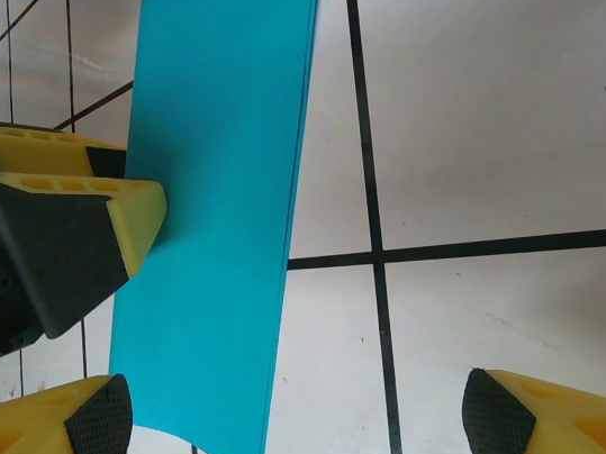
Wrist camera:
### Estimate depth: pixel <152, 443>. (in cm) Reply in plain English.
The range from the camera to pixel <152, 443> is 21.4 centimetres.

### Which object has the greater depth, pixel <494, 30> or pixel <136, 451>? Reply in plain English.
Of pixel <494, 30> and pixel <136, 451>, the more remote from the camera is pixel <136, 451>.

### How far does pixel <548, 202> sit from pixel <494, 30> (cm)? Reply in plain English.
Measured in 3D, the distance from pixel <494, 30> to pixel <548, 202> is 4.8 centimetres.

